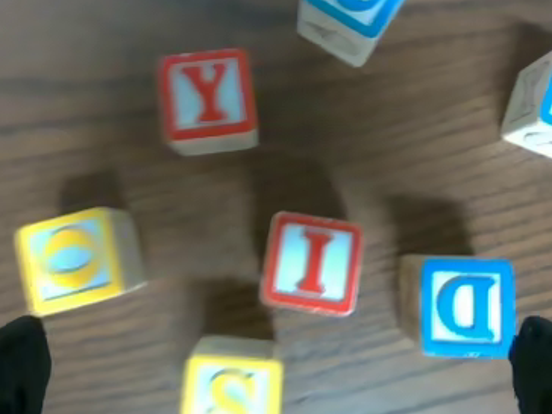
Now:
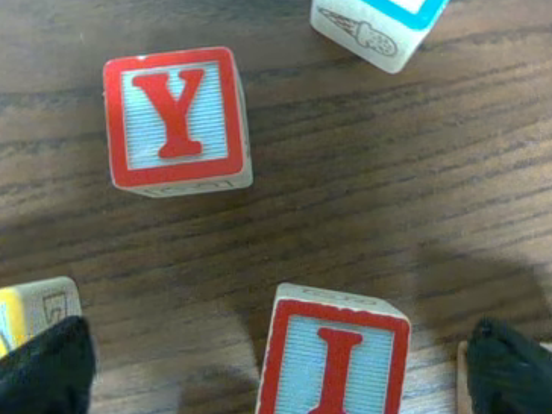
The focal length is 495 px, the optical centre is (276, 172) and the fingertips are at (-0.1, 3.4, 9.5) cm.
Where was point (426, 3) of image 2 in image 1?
[377, 20]
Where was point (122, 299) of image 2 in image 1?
[165, 228]
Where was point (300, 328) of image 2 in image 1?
[291, 231]
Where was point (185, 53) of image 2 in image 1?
[215, 52]
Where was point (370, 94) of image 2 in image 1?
[342, 82]
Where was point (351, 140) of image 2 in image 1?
[327, 114]
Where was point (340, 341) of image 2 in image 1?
[317, 240]
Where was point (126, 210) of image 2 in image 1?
[166, 164]
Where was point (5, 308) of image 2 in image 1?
[99, 222]
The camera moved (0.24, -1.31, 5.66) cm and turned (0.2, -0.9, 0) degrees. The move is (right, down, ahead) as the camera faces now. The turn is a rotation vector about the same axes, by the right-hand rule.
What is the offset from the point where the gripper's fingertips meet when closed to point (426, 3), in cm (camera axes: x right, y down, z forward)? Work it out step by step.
Match in image 1: (377, 20)
Lens distortion: small
With the camera's turn undone = (377, 20) rotated by (-0.2, 0.9, 0) degrees = (385, 21)
Shift in x = 385 - 426 = -41 px
Pixels from centre = 385 - 276 = 109 px
Depth = (focal length · move right - pixels from centre · move ahead) / shift = (495 · 0.24 - 109 · 5.66) / (-41) = (118.8 - 616.94) / (-41) = -498.14 / (-41) = 12.1 cm
Right of the camera = (x - centre x) · depth / focal length = (426 - 276) · 12.1 / 495 = 3.7 cm
Down from the camera = (y - centre y) · depth / focal length = (3 - 172) · 12.1 / 495 = -4.1 cm
Offset = (right, down, depth) - fingertips = (3.7, -4.1, 12.1) - (-0.1, 3.4, 9.5) = (3.8, -7.5, 2.6) cm
Between the fingers? no
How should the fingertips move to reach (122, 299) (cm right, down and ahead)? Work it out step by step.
Match in image 1: (165, 228)
Lens distortion: small
With the camera's turn undone = (165, 228) rotated by (-0.2, 0.9, 0) degrees = (173, 230)
Shift in y = 230 - 299 = -69 px
Pixels from centre = 230 - 172 = 58 px
Depth = (focal length · move down - pixels from centre · move ahead) / shift = (495 · (-1.31) - 58 · 5.66) / (-69) = (-648.45 - 328.28) / (-69) = -976.73 / (-69) = 14.2 cm
Right of the camera = (x - centre x) · depth / focal length = (122 - 276) · 14.2 / 495 = -4.4 cm
Down from the camera = (y - centre y) · depth / focal length = (299 - 172) · 14.2 / 495 = 3.6 cm
Offset = (right, down, depth) - fingertips = (-4.4, 3.6, 14.2) - (-0.1, 3.4, 9.5) = (-4.3, 0.2, 4.7) cm
Between the fingers? no
